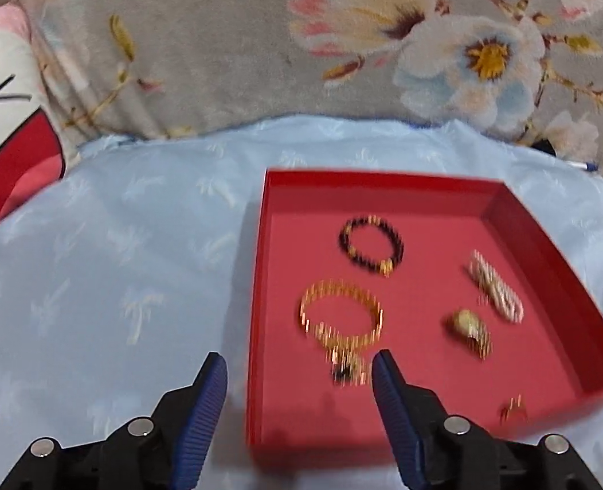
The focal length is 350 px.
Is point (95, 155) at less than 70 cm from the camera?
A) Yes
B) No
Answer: A
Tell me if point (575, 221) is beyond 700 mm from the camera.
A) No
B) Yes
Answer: A
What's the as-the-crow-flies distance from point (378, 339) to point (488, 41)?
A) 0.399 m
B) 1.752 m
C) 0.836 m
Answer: A
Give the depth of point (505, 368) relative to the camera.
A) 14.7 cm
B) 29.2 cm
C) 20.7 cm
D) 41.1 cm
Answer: C
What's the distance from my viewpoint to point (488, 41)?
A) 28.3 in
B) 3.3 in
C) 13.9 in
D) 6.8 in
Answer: C
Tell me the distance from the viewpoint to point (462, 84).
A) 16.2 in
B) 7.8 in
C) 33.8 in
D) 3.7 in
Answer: A
